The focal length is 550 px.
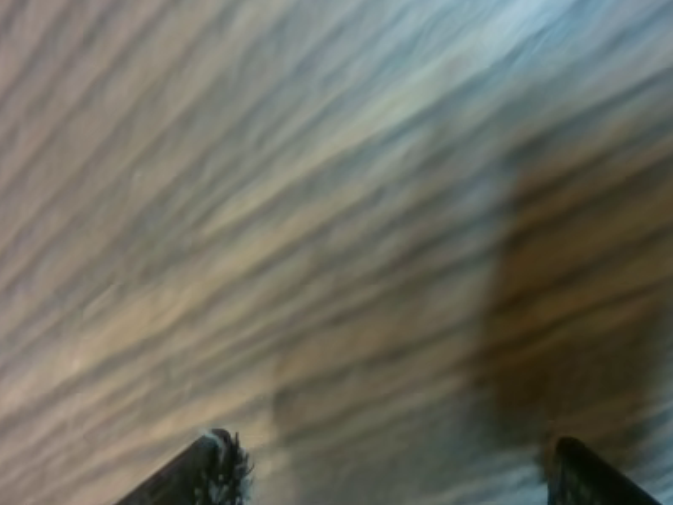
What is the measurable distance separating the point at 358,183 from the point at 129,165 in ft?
0.164

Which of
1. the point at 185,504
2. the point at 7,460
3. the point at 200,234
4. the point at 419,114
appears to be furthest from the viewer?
the point at 7,460

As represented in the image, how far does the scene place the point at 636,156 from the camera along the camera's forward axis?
83 mm

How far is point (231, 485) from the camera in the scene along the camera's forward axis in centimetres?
8.9

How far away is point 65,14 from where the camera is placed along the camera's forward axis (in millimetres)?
117

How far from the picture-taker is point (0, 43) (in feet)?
0.409

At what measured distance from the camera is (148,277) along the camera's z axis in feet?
0.403

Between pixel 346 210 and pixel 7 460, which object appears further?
pixel 7 460

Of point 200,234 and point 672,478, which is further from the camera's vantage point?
point 200,234

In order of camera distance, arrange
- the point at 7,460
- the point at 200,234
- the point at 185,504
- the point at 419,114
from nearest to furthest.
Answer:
the point at 185,504
the point at 419,114
the point at 200,234
the point at 7,460

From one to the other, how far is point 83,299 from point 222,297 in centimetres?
3.6

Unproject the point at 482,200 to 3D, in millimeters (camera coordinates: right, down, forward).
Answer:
(25, -9, 93)

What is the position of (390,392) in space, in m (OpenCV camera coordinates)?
(0.011, 0.028, 0.107)

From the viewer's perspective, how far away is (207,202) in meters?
0.114

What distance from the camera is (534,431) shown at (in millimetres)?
98

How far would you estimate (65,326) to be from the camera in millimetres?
135

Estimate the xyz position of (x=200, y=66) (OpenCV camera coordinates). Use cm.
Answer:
(-2.5, -3.5, 10.8)

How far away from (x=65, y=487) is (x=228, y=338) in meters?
0.067

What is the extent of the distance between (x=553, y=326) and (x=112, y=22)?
0.335 ft

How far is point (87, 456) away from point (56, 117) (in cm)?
8.0

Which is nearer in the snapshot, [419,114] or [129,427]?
[419,114]

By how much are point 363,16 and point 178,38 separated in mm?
37

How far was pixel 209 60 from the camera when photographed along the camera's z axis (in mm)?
107
